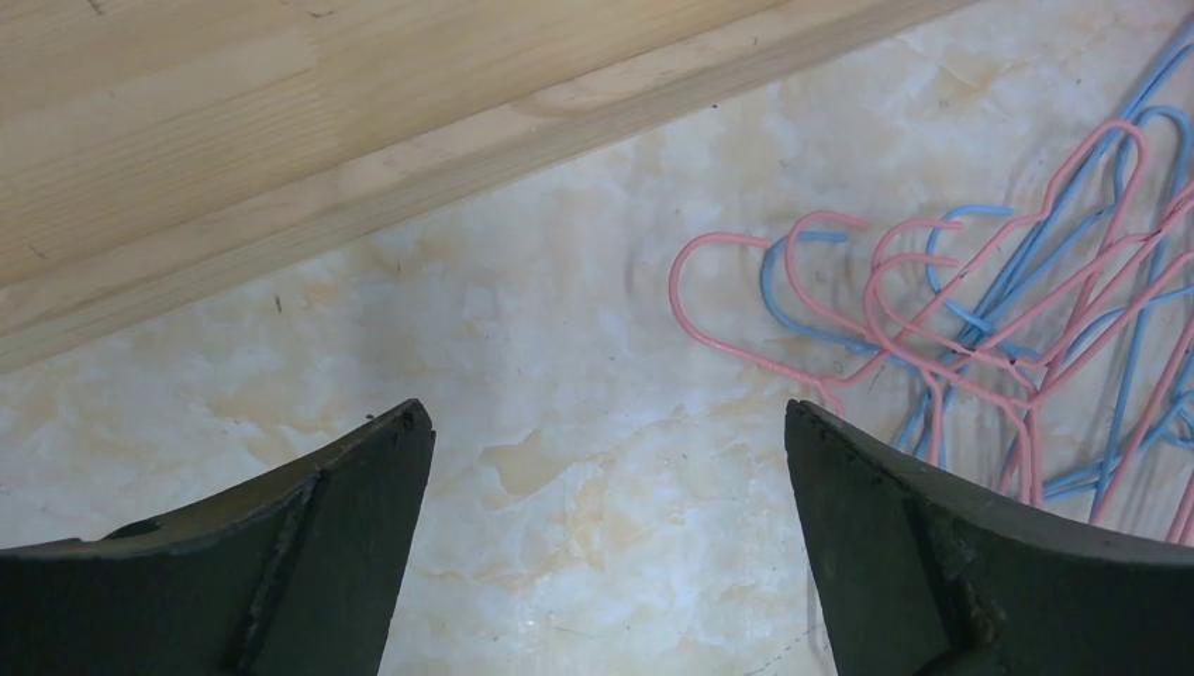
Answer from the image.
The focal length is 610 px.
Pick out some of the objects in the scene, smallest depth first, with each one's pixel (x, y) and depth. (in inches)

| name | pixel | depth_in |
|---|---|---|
| wooden board | [159, 157] | 10.6 |
| pink wire hanger | [937, 359] | 12.6 |
| blue wire hanger | [1011, 282] | 13.0 |

